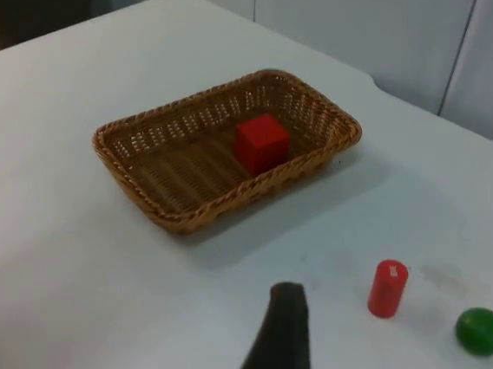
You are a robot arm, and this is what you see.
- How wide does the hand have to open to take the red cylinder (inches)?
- 1.1 inches.
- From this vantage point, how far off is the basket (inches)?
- 27.3 inches.
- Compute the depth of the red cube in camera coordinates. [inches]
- 24.6 inches.
